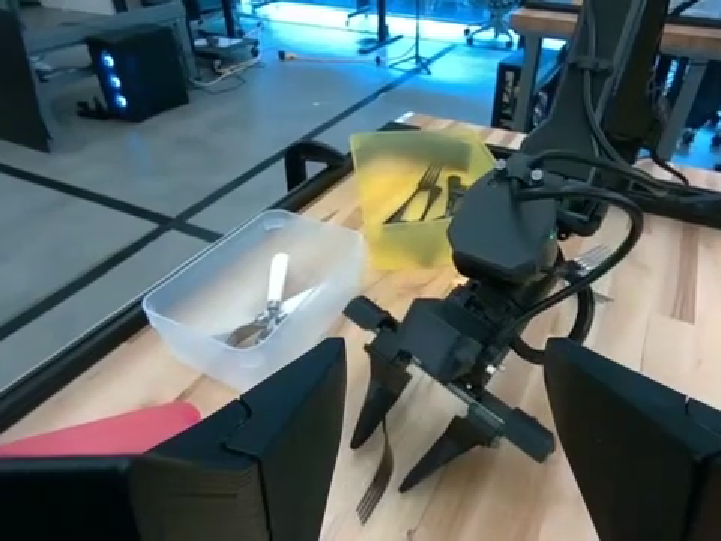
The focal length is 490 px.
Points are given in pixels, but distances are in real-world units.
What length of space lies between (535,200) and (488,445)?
0.550ft

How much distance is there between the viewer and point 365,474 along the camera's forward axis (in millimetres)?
360

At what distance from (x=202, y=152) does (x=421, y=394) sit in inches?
103.86

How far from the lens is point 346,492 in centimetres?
35.1

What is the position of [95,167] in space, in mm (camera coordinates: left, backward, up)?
(1390, -2682, 543)

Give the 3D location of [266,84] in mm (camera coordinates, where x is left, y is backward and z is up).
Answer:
(675, -3627, 1356)

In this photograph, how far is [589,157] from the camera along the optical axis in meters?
0.326

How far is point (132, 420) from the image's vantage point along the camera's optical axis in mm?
336

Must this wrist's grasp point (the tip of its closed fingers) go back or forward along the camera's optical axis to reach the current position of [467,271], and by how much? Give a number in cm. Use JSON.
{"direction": "forward", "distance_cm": 19.3}

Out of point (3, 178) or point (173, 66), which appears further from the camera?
point (173, 66)

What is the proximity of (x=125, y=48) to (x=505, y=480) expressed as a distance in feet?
10.678

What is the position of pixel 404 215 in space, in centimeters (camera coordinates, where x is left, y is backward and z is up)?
(-6.0, -63.9, 7.2)

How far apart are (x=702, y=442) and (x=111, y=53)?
3.379 m

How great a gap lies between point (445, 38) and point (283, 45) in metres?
1.432

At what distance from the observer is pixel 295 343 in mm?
436

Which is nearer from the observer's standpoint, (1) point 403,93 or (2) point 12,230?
(2) point 12,230

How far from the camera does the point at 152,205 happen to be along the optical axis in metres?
2.341

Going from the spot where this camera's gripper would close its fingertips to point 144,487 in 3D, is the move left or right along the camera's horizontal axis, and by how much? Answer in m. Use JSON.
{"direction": "left", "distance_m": 0.036}

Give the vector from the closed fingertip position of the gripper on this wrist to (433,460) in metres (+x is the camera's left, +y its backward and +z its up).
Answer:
(-0.033, -0.236, -0.116)

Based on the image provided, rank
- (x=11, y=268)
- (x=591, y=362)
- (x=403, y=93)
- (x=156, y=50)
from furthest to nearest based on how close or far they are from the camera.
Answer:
1. (x=403, y=93)
2. (x=156, y=50)
3. (x=11, y=268)
4. (x=591, y=362)

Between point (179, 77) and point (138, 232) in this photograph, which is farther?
point (179, 77)

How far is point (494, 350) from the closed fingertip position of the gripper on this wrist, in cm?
22.6

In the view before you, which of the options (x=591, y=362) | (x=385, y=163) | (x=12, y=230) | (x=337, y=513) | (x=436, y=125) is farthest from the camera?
(x=12, y=230)

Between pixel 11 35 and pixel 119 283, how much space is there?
1.678 meters

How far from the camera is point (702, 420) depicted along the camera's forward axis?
63 millimetres

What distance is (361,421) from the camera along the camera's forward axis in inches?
14.91

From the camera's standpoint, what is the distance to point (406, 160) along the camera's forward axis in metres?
0.732
